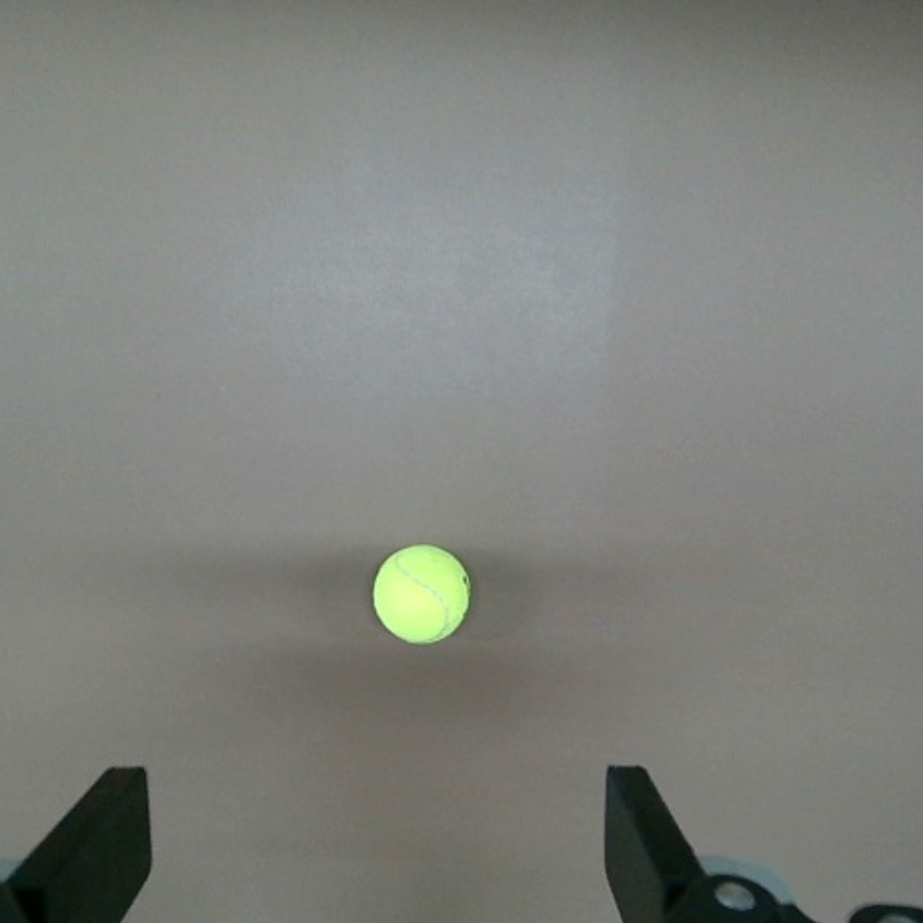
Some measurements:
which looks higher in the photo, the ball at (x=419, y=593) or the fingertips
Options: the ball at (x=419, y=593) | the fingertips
the ball at (x=419, y=593)

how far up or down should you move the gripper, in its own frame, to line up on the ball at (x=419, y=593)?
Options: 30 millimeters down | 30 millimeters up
30 millimeters down

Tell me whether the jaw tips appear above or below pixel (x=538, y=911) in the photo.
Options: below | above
above

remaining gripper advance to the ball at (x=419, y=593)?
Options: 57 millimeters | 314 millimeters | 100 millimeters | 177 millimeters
314 millimeters

